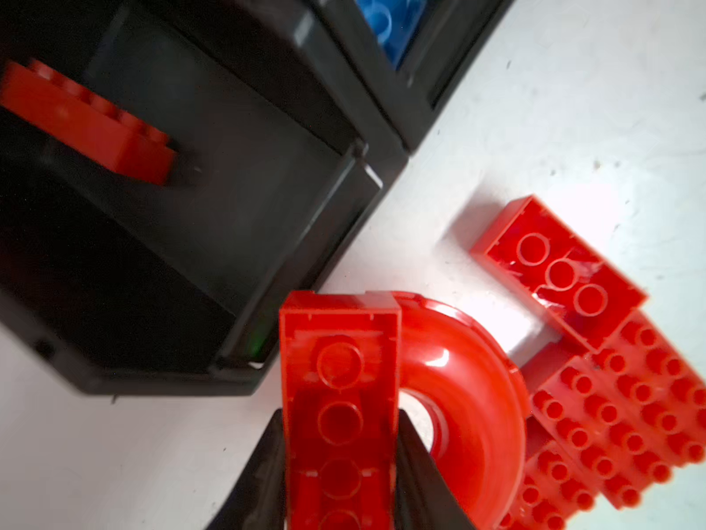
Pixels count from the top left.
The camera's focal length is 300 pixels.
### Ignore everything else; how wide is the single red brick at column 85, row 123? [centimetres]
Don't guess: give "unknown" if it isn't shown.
2.4

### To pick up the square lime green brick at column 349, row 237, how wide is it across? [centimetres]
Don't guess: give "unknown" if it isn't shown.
unknown

